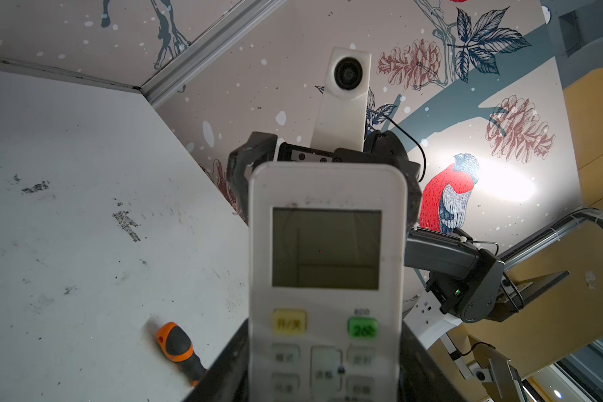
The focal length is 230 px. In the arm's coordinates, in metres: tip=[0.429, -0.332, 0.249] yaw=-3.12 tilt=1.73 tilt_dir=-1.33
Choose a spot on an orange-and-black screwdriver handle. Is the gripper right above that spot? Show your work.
Orange-and-black screwdriver handle: at (176, 347)
Spot straight below the gripper: below the picture
Error right in the picture ≈ 0.013 m
Error up in the picture ≈ 0.147 m
Picture right, in the arm's axes = (cos(yaw), sin(yaw)) = (cos(-3.12), sin(-3.12)) = (-1.000, -0.022)
Picture up, in the arm's axes = (-sin(yaw), cos(yaw)) = (0.022, -1.000)
Move = error right × picture right + error up × picture up = 0.013 × (-1.000, -0.022) + 0.147 × (0.022, -1.000) = (-0.010, -0.147) m
New position = tip + move = (0.429, -0.332) + (-0.010, -0.147) = (0.419, -0.479) m
Distance to move = √((-0.010)² + (-0.147)²) = 0.147 m
Lined up (within 0.02 m)? 0.147 ≥ 0.02, so no
